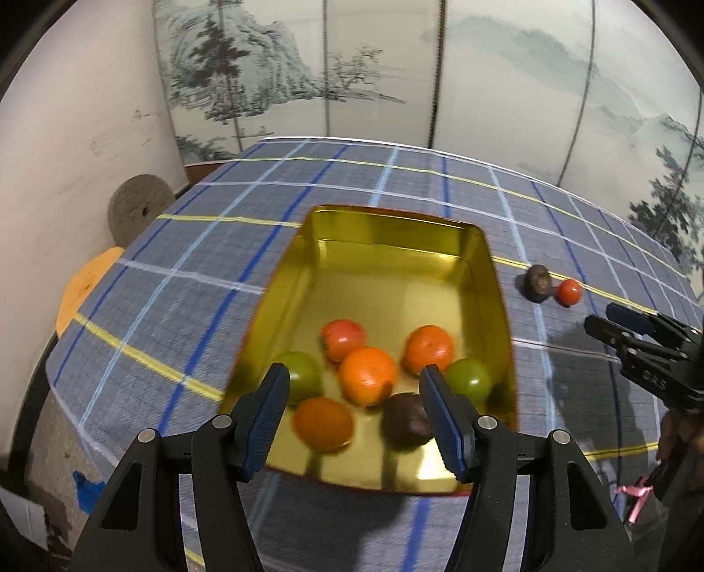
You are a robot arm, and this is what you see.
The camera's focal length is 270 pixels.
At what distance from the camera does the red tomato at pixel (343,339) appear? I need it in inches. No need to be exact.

Somewhere near 7 in.

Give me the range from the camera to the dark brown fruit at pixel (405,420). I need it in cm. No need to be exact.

Approximately 15 cm.

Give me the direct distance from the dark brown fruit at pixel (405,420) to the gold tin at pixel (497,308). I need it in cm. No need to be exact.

Roughly 11 cm in a straight line.

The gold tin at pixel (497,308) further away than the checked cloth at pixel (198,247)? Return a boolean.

False

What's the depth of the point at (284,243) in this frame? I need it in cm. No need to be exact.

Looks like 30 cm.

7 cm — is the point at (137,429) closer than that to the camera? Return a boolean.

False

